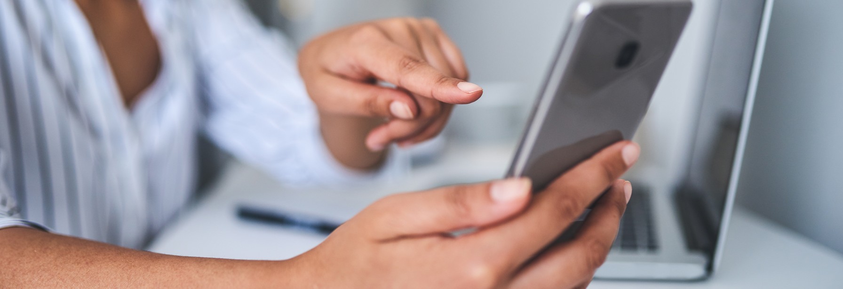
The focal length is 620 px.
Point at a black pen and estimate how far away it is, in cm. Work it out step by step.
Position in the image: (286, 219)
Edge pixels: (237, 211), (339, 226)
Apparent size = sqrt((339 - 237)^2 + (226 - 211)^2) = 103 px
True size ≈ 10.5 cm
Distance from the camera = focal length * true size / apparent size = 620 * 10.5 / 103 = 63.2 cm
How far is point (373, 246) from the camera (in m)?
0.309
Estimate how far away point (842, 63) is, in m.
0.458
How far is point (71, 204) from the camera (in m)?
0.587
